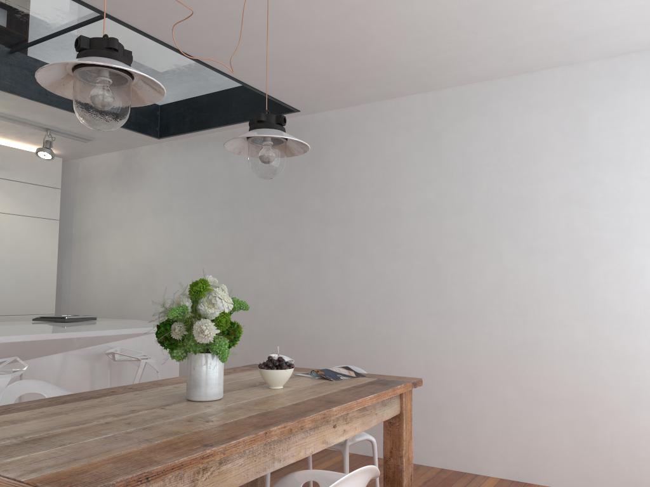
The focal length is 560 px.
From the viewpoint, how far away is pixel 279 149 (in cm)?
238

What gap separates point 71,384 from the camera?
3.51 meters

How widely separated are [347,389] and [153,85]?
1340mm

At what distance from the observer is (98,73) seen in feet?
5.41

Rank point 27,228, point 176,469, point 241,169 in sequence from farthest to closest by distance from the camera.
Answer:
point 27,228, point 241,169, point 176,469

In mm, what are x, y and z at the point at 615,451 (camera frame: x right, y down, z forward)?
(1611, 1153, 3123)

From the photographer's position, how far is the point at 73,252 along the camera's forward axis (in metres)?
5.77

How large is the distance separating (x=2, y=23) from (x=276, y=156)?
2412 millimetres

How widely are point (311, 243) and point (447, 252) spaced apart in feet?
3.51

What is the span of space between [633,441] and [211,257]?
3.31m

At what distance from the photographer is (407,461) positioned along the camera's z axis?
8.06 ft

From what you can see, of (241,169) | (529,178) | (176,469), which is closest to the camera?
(176,469)

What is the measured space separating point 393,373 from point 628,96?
2.24 metres

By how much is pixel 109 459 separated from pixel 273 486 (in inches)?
24.0

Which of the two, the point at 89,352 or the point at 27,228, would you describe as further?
the point at 27,228

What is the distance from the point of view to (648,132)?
316 centimetres

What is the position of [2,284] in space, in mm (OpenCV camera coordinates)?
(-2874, 365, 5012)

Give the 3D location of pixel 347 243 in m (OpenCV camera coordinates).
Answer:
(0.16, 0.00, 4.11)

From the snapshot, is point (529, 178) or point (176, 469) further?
point (529, 178)

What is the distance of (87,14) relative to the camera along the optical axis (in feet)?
11.3

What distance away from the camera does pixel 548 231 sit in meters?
3.40

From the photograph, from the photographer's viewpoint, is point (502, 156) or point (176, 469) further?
point (502, 156)

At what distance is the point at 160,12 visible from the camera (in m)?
2.81
